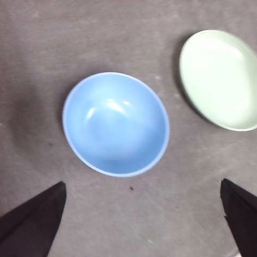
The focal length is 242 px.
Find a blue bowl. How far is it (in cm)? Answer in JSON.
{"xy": [116, 123], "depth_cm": 35.3}
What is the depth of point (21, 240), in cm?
8.6
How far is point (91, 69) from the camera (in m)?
0.372
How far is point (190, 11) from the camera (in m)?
0.490
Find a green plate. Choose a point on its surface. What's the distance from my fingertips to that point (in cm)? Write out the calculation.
Where the fingertips would meet: at (146, 187), depth ≈ 12.3 cm
Green plate: at (226, 80), depth ≈ 46.7 cm
Forward = object depth − fingertip depth = 46.7 − 12.3 = 34.4 cm
Right of the fingertips ≈ 15.6 cm
Down from the fingertips ≈ -12.3 cm
Total distance = √(forward² + right² + down²) = √(34.4² + 15.6² + (-12.3)²) = 39.7 cm
